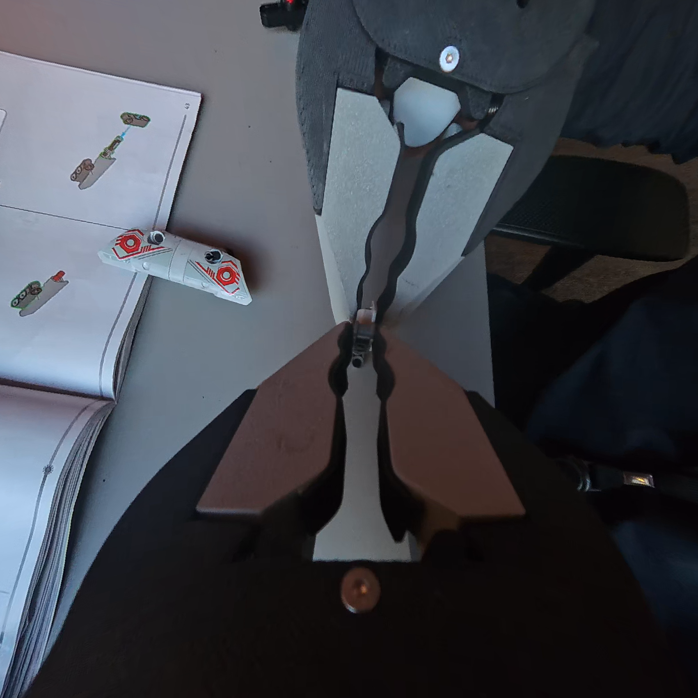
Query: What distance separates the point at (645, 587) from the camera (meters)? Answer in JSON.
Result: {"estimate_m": 0.188}
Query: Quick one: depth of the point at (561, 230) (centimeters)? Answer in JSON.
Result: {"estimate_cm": 30.7}
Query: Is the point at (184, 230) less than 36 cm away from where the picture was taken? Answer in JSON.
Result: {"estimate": true}
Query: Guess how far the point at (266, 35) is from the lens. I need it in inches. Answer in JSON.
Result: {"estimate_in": 9.2}
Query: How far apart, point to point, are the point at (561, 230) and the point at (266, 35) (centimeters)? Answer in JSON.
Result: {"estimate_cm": 28.5}
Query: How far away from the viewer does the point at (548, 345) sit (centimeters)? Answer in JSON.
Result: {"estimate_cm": 30.5}
